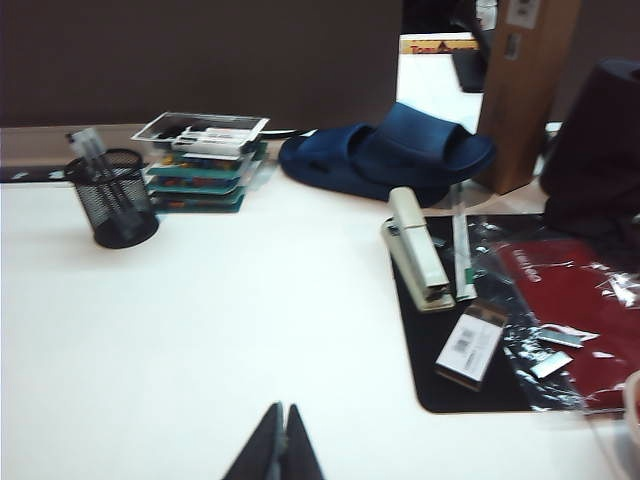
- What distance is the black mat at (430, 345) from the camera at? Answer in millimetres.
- Approximately 431mm.
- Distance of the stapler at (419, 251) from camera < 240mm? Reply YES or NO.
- NO.
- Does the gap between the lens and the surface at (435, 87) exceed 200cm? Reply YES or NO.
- NO.
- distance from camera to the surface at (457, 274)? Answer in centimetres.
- Approximately 49.9cm.
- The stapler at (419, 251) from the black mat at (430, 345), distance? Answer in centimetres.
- Approximately 9.9cm.
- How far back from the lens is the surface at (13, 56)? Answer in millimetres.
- Approximately 725mm.
